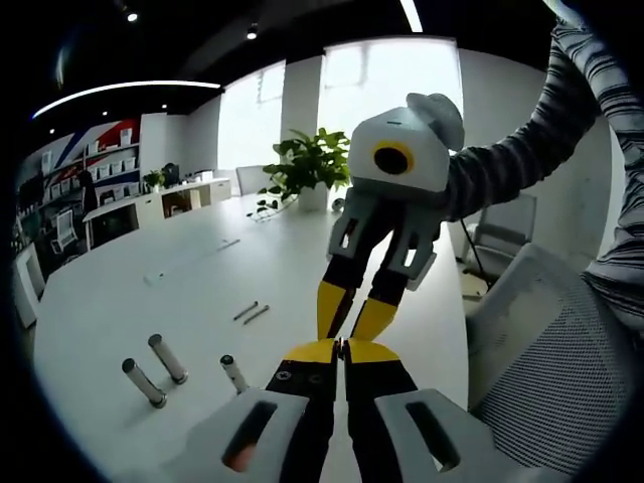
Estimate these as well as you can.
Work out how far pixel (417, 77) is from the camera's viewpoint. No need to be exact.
180 centimeters
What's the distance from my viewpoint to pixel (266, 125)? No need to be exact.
294 centimeters
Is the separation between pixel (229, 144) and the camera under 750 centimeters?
yes
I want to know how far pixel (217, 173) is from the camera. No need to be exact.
377 centimeters
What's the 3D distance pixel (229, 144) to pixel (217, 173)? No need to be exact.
72 centimeters
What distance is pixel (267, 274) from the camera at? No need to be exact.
41 centimeters
